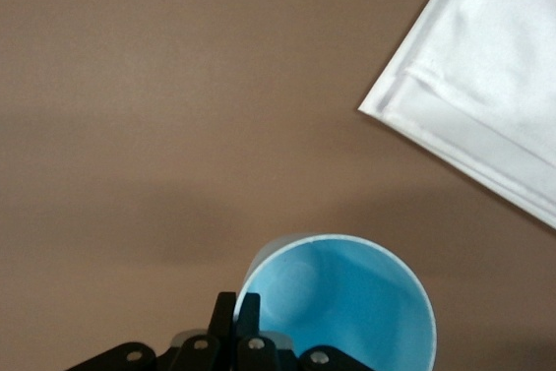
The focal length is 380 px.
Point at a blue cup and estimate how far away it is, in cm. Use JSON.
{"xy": [339, 290], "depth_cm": 20.4}
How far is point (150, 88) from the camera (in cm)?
32.1
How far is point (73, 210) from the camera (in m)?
0.347
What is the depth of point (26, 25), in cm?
31.8
